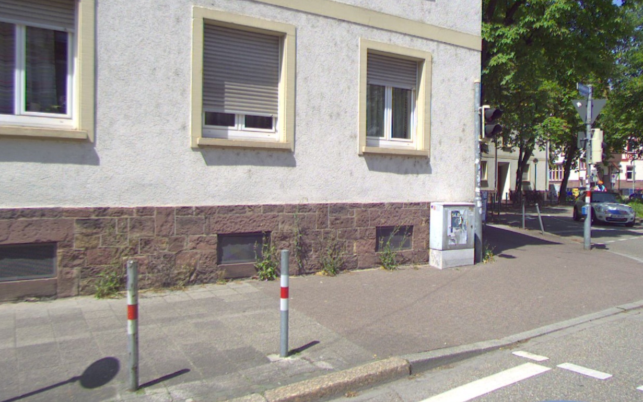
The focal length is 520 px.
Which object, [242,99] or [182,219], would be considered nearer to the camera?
[182,219]

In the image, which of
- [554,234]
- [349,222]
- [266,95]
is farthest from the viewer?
[554,234]

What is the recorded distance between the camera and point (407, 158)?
29.0 ft

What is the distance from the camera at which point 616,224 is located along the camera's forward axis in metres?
20.8

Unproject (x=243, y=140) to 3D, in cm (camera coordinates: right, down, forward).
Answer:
(-107, -82, 727)

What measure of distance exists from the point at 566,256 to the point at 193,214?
8125 millimetres

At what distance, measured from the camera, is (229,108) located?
24.2 ft

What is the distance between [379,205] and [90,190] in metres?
4.28

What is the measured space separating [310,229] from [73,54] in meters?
3.80

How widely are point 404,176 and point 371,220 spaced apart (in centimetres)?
102

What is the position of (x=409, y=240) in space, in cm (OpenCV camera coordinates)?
(153, 66, 891)

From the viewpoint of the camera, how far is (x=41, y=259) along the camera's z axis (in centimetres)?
611

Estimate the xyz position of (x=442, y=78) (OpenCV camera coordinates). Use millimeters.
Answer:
(2179, -2122, 9128)

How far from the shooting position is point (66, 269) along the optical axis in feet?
20.5

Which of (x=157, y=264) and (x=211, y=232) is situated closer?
(x=157, y=264)

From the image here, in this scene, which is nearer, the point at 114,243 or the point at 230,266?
the point at 114,243

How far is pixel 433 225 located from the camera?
353 inches

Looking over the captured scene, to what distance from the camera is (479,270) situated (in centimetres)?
866

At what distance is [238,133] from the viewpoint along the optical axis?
24.6 ft

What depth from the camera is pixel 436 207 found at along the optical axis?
8895 mm

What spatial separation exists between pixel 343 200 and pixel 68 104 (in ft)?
13.1

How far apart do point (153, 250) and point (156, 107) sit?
1.75 metres

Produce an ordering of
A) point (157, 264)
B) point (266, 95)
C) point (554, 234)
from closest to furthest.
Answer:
point (157, 264) < point (266, 95) < point (554, 234)
